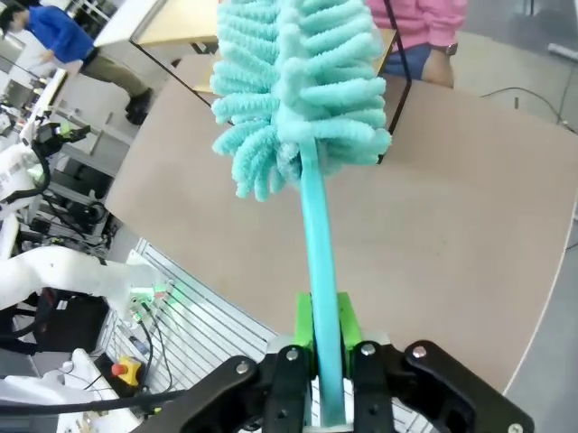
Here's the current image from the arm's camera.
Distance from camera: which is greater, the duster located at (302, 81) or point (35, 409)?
point (35, 409)
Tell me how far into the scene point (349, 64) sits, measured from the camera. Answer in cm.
12.5
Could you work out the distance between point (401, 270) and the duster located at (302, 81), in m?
0.477
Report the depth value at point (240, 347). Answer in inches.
30.6
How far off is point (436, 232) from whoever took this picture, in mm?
521
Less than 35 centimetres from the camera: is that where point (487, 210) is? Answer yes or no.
No.
